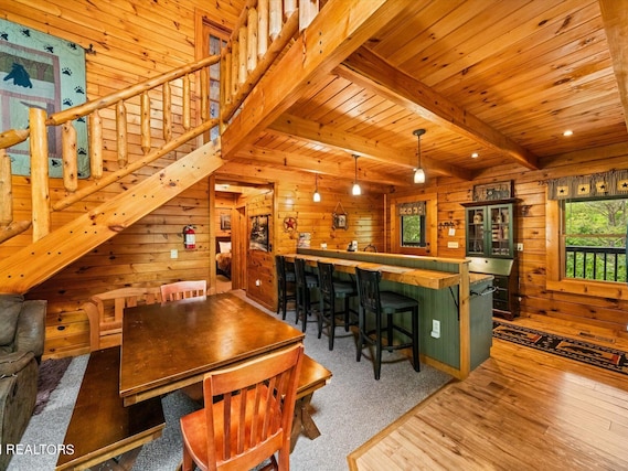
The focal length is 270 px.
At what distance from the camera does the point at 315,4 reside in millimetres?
1494

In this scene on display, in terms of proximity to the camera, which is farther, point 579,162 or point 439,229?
point 439,229

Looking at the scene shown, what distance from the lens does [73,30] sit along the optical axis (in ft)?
10.7

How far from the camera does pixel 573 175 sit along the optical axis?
12.6 feet

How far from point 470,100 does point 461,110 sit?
142mm

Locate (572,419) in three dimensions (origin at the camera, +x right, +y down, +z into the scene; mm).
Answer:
(1946, 1385, 1939)

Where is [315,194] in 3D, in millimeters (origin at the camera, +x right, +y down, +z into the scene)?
(42, -736, 4907)

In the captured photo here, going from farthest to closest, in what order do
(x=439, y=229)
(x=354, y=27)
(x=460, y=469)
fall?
(x=439, y=229) → (x=460, y=469) → (x=354, y=27)

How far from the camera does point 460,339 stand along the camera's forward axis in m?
2.55

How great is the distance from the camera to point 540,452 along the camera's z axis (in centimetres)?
167

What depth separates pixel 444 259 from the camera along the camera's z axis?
268cm

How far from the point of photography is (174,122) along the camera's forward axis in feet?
12.4

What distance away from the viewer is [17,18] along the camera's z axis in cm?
299

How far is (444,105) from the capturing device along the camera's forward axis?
2.36 meters

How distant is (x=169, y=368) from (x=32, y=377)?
5.30 ft

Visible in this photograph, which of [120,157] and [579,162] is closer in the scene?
[120,157]

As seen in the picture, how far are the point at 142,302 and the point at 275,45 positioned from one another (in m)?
3.19

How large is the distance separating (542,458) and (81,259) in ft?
15.1

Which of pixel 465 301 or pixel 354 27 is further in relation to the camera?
pixel 465 301

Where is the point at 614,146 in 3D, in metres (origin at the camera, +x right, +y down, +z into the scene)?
(4.13, -1.23, 3.52)

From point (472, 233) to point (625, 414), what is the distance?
10.6 ft

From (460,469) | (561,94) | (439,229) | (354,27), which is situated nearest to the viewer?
(354,27)

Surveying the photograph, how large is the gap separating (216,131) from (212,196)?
3.60 ft
